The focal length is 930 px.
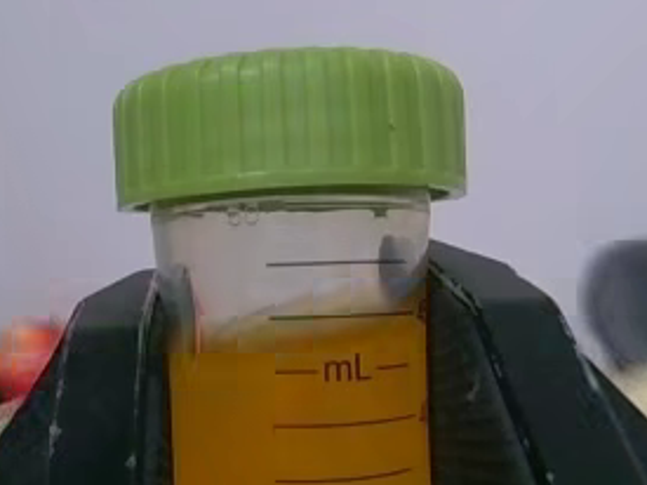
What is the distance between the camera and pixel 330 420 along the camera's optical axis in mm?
83

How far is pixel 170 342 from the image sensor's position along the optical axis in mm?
87

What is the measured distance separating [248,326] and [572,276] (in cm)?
49.3

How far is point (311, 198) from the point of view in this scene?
81 millimetres

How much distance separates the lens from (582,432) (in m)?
0.07

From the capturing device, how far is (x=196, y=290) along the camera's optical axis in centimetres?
8.5

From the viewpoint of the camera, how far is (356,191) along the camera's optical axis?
0.08 m

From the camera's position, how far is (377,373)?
84 millimetres

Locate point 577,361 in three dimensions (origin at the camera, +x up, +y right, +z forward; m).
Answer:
(-0.009, 0.019, 0.076)

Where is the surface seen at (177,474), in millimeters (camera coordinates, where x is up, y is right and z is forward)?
(-22, -14, 86)

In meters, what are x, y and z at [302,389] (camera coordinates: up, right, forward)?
(-0.013, -0.002, 0.082)

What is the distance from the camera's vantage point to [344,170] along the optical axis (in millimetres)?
80

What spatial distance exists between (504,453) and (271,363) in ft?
0.07

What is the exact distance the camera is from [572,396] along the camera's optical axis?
7.2cm
